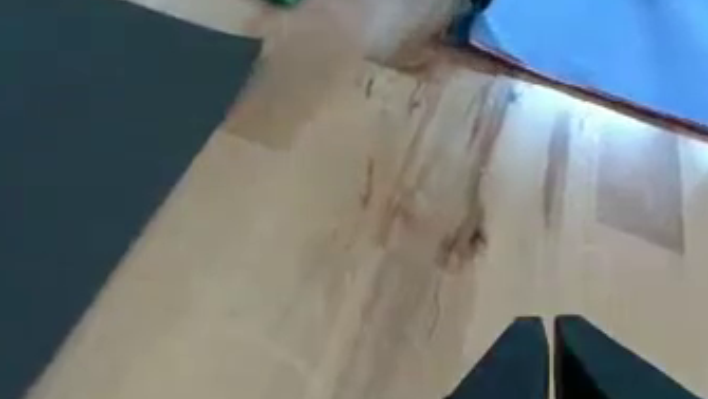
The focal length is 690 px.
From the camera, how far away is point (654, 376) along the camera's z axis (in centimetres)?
7.7

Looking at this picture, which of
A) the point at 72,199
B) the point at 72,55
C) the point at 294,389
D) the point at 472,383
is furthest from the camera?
the point at 72,55

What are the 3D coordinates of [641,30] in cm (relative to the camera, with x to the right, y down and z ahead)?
(18.2, -10.8, 41.6)

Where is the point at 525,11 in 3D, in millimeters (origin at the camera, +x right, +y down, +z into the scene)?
(101, -111, 399)

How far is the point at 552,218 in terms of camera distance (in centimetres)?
28.2

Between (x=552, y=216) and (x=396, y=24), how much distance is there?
145mm

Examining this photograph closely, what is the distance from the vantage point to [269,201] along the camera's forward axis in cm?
26.1

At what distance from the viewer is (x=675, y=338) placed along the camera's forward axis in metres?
0.246

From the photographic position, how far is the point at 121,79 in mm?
294

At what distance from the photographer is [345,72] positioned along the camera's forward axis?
328mm

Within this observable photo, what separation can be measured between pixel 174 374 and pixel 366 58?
0.620 feet

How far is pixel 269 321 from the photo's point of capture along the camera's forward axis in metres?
0.224

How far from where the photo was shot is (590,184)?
30.4 cm

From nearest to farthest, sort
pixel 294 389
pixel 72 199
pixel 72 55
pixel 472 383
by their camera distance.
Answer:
pixel 472 383
pixel 294 389
pixel 72 199
pixel 72 55

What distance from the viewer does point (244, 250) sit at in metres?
0.243

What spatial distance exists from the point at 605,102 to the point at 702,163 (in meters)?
0.061

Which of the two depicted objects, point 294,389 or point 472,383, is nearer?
point 472,383

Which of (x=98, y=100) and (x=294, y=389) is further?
(x=98, y=100)

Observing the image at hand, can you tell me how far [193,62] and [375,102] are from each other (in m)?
0.079

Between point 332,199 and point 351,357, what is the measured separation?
0.232 ft

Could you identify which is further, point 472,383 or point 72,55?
point 72,55

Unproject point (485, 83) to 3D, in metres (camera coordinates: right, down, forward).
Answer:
(0.067, -0.059, 0.346)

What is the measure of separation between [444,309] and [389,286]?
0.069 ft
